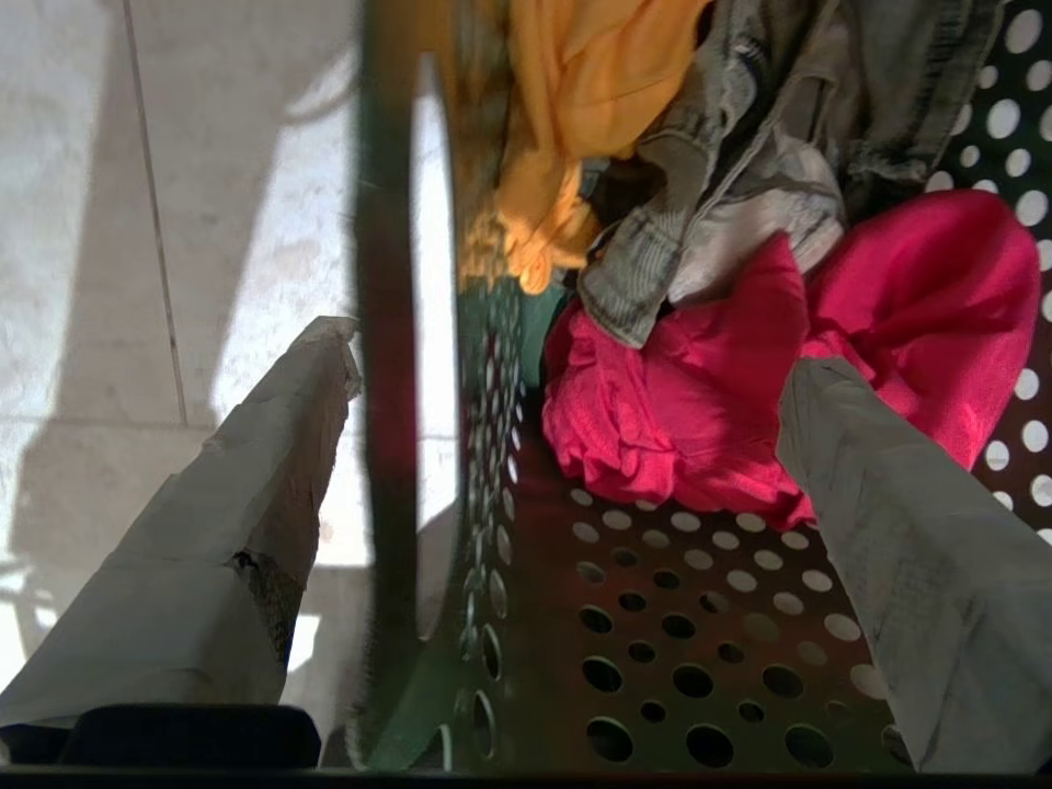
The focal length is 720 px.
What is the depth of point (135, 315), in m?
0.46
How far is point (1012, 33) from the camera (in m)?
0.33
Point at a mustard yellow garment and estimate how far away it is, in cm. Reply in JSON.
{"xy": [598, 50], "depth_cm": 25.9}
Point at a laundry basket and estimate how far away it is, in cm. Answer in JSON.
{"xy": [642, 644], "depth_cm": 30.4}
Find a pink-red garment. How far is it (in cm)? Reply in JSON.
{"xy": [915, 305], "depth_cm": 33.9}
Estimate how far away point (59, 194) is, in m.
0.42
